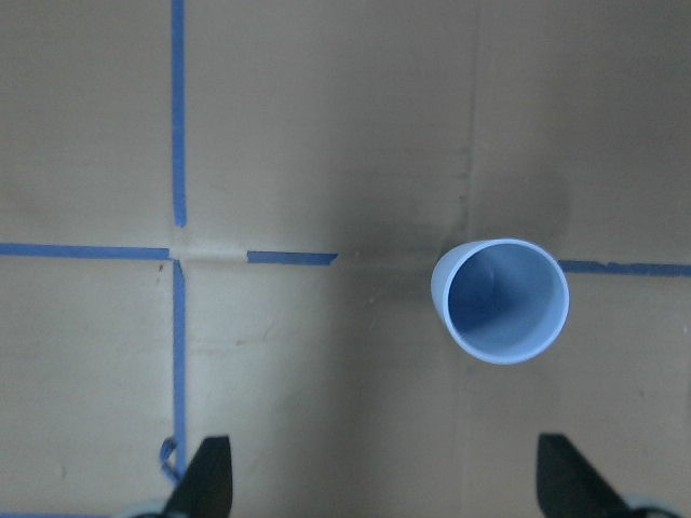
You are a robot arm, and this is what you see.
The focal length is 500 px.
**Please verify whether the lens is less than 94 cm from the surface at [415, 284]. Return a boolean.**
True

**How far from the surface at [327, 412] is the surface at [430, 80]? Use a full sentence.**
The 3D distance between the surface at [430, 80] and the surface at [327, 412] comes to 28.7 cm.

**distance camera the surface at [605, 98]
Use a full sentence.**
The camera's distance to the surface at [605, 98] comes out to 40.0 cm.

**Can you tell how far the surface at [64, 180] is from the camera? Use a full sentence.**
The distance between the lens and the surface at [64, 180] is 40.3 cm.

**Compute the norm of the vector from the surface at [415, 284] to the surface at [605, 98]. Use a full sentence.**
The Euclidean distance from the surface at [415, 284] to the surface at [605, 98] measures 21.3 cm.

**Estimate the distance from the camera to the surface at [327, 412]. Use a full sentence.**
From the look of it, the surface at [327, 412] is 42.6 cm from the camera.

